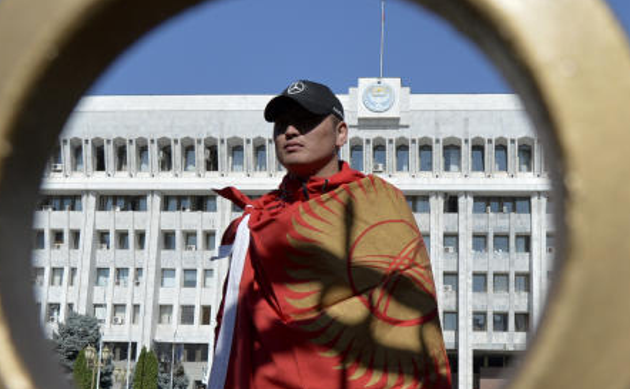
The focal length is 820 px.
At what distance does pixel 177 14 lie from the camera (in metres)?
0.60

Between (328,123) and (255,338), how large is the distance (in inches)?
26.8

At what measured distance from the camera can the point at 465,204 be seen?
44499mm

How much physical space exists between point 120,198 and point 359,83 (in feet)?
50.6

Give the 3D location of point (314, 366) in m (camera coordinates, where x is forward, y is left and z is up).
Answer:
(1.92, 0.00, -0.41)

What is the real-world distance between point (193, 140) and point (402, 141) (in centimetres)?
1170

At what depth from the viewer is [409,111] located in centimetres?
4445

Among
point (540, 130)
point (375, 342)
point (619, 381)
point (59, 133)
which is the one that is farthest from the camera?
point (375, 342)

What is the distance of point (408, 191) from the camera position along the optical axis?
44673mm

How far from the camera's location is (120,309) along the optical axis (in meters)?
47.3

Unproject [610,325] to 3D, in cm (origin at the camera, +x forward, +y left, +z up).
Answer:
(42, -16, -7)

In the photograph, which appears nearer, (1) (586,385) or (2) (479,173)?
(1) (586,385)

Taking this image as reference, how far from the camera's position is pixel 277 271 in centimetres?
208

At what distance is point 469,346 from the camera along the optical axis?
140ft

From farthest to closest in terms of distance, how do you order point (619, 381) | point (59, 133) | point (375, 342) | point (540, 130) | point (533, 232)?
point (533, 232)
point (375, 342)
point (59, 133)
point (540, 130)
point (619, 381)

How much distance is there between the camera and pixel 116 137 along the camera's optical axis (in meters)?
47.2

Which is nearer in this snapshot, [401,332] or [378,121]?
[401,332]

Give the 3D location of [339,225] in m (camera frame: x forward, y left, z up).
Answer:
(2.10, -0.07, -0.08)

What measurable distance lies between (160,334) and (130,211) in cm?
732

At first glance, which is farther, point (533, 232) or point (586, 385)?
point (533, 232)

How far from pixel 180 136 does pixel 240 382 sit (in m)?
45.5

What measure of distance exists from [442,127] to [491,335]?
11622mm

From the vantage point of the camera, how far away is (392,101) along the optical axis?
44.1m
